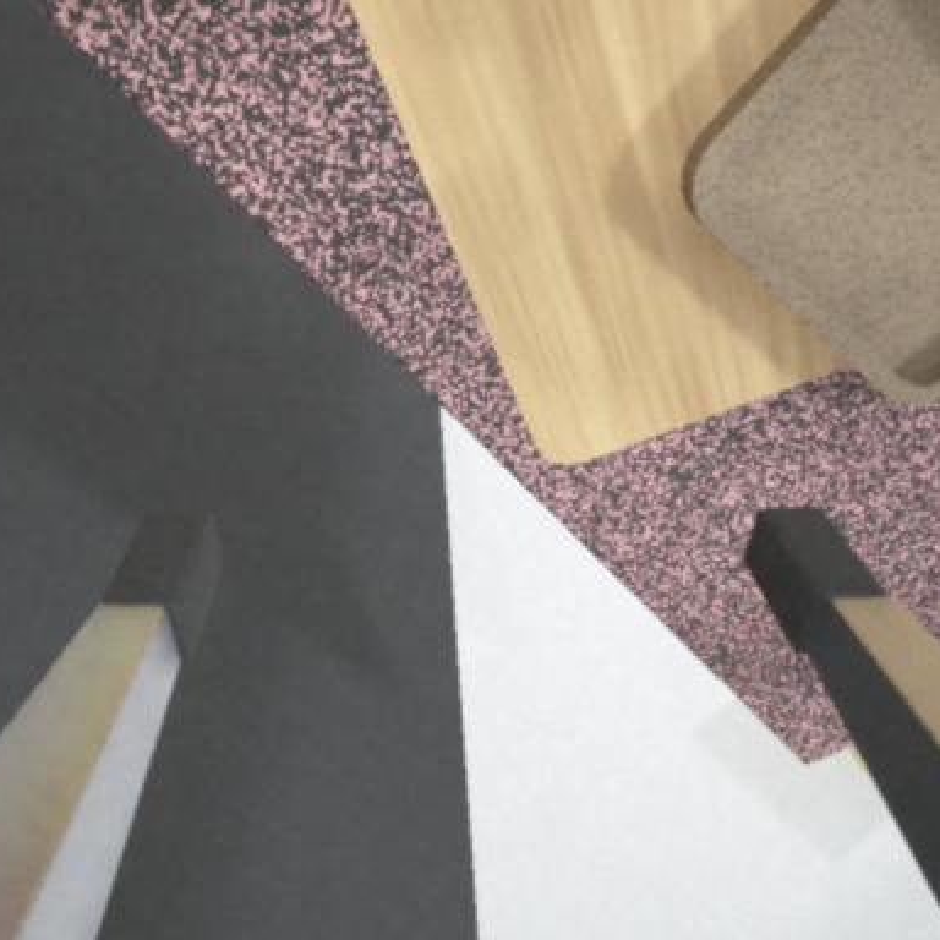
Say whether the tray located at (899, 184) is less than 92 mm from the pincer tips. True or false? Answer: false
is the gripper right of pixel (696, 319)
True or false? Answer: false
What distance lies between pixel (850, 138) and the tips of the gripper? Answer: 20.8 cm.
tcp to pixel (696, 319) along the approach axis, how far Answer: That'd be 16.6 cm.
